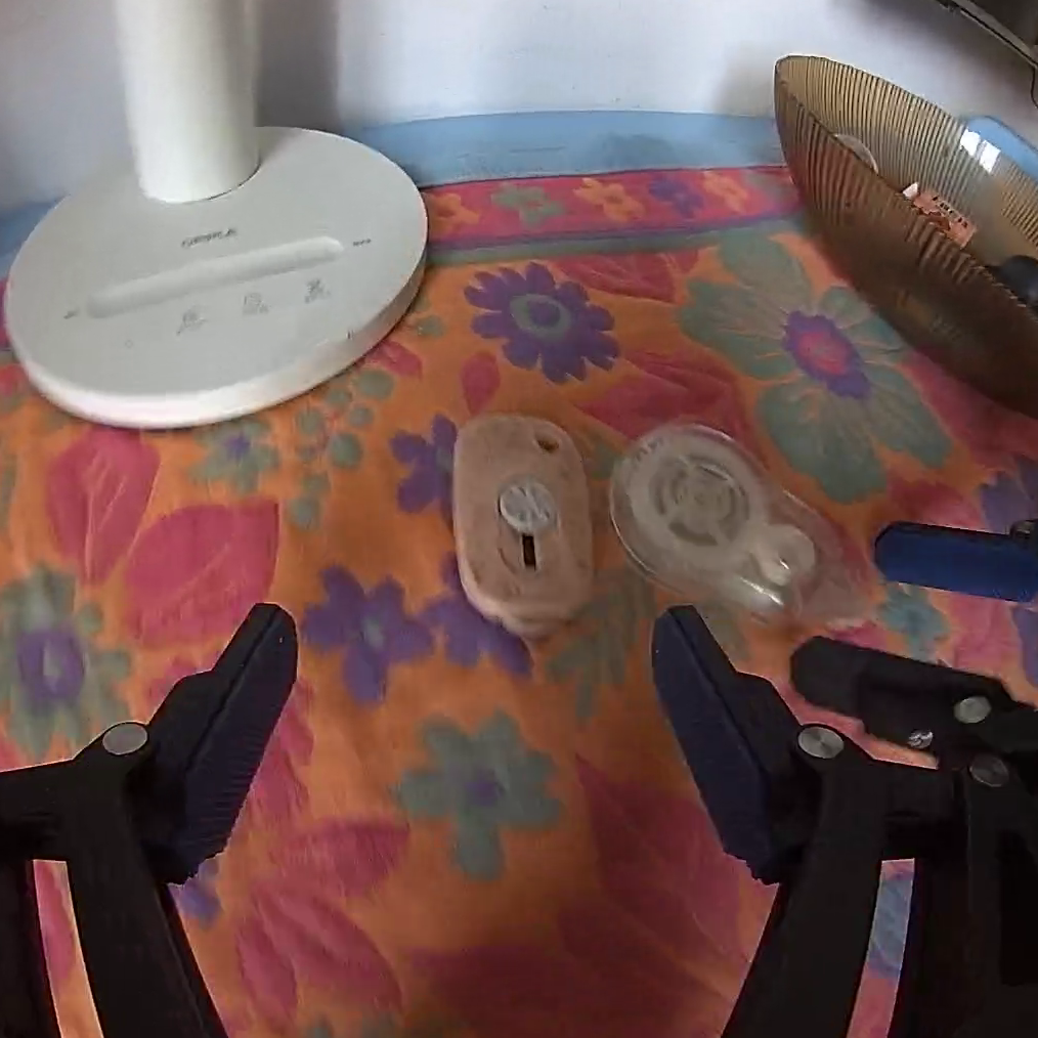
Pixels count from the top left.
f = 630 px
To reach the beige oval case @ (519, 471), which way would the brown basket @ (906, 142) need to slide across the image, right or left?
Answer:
left
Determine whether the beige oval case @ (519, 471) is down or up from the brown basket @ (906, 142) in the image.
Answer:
down
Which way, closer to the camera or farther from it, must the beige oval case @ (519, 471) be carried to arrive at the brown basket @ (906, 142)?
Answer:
farther
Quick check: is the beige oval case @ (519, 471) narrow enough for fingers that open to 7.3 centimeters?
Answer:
yes
